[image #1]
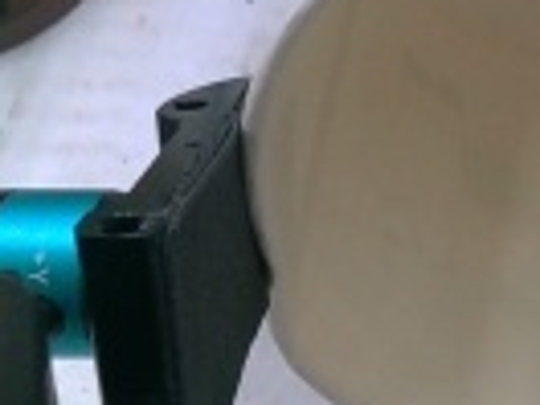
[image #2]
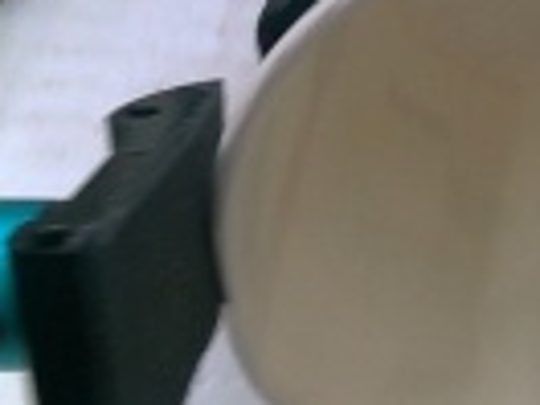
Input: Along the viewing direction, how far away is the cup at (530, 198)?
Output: 11.6 cm.
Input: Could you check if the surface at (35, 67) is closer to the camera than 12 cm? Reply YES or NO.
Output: NO.
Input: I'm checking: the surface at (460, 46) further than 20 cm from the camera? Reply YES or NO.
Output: NO.
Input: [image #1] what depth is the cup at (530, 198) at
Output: 11.6 cm.
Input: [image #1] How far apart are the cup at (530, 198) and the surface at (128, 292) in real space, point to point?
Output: 6.0 cm.
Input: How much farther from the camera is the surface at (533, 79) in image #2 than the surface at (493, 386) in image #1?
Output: 2.2 cm.
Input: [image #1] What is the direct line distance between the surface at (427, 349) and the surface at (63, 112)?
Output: 20.5 cm.
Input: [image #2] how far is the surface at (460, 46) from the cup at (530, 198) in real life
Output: 2.5 cm.
